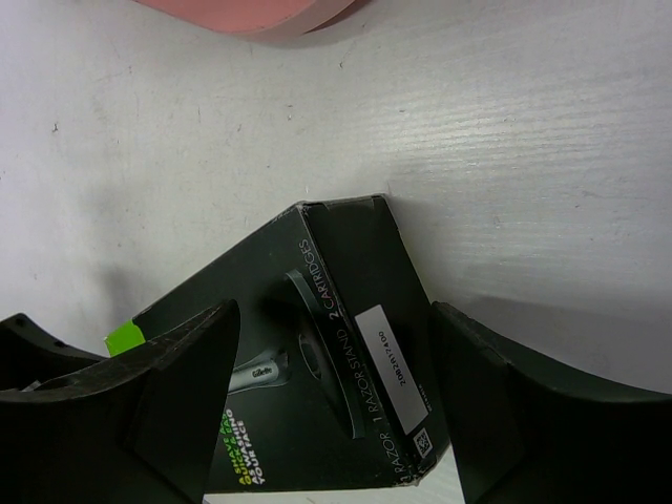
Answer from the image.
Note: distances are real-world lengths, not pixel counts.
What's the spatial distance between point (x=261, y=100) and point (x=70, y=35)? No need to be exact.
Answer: about 0.22m
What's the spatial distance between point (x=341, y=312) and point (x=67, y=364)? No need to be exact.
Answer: about 0.26m
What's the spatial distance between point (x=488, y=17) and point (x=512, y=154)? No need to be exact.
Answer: about 0.05m
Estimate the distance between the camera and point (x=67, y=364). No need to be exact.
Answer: about 0.30m
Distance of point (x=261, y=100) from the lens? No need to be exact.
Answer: about 0.21m
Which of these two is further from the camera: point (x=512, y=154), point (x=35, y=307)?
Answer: point (x=35, y=307)
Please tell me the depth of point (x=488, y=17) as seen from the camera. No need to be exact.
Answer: about 0.14m
